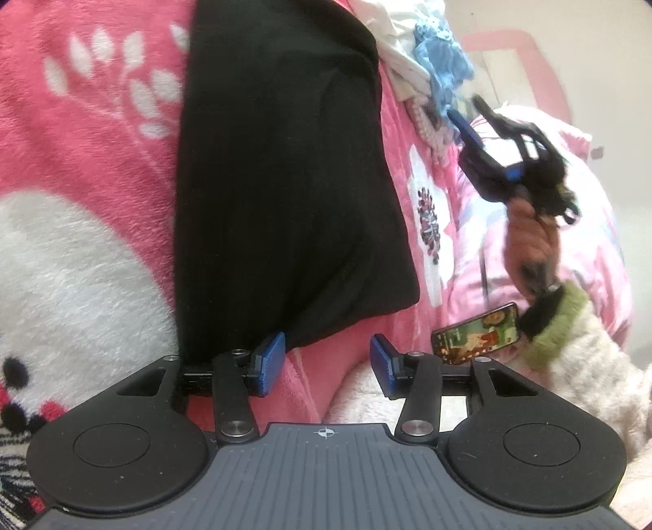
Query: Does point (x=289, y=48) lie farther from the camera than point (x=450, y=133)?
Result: no
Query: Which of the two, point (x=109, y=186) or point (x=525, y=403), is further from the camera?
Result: point (x=109, y=186)
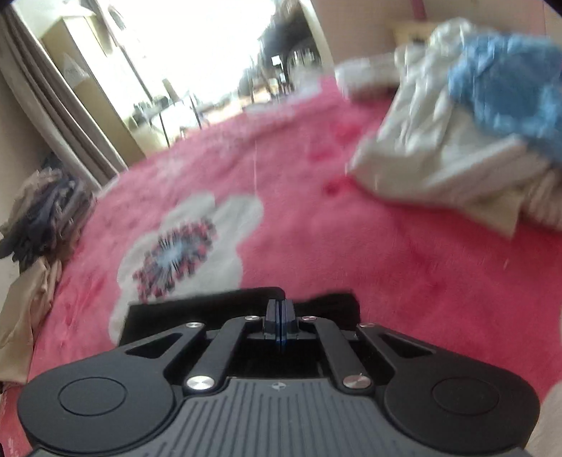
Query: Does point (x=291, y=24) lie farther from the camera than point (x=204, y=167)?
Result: yes
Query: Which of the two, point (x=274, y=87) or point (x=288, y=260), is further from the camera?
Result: point (x=274, y=87)
